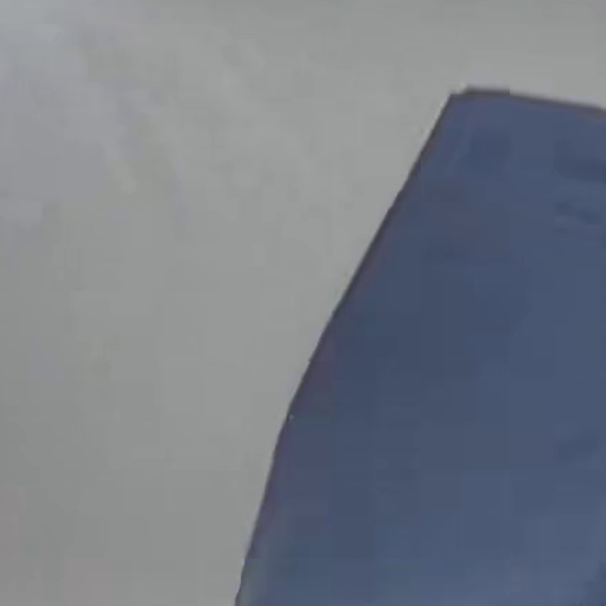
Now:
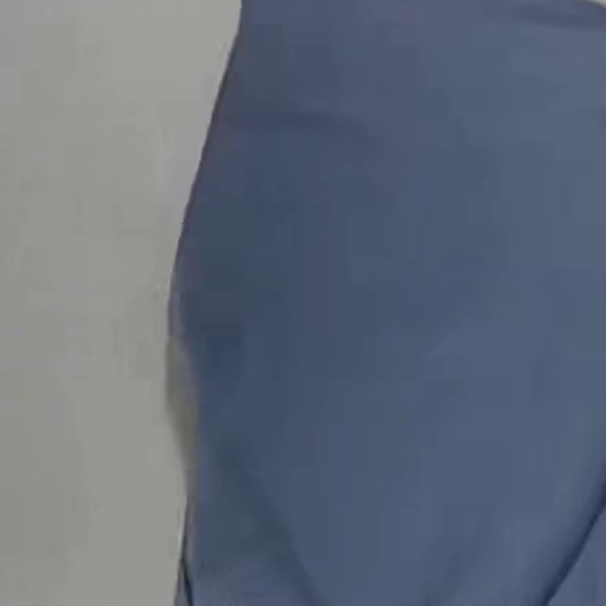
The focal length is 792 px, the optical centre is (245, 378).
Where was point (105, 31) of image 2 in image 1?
[55, 346]
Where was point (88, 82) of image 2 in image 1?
[33, 453]
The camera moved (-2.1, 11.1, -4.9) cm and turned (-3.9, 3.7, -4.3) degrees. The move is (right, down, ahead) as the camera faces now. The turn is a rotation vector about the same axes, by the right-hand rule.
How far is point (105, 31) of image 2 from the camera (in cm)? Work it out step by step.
Same point in image 1: (55, 346)
Lens distortion: too large to triangulate
Estimated depth: about 30.7 cm
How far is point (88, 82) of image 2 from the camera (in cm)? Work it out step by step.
Same point in image 1: (33, 453)
Lens distortion: too large to triangulate
Estimated depth: about 27.6 cm
